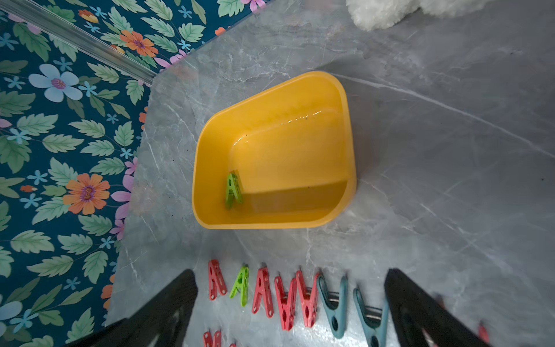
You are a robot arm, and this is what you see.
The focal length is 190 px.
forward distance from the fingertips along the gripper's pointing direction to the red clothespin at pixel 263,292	105 mm
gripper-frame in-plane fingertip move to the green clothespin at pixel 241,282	67 mm to the left / 185 mm down
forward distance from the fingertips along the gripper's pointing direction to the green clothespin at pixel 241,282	127 mm
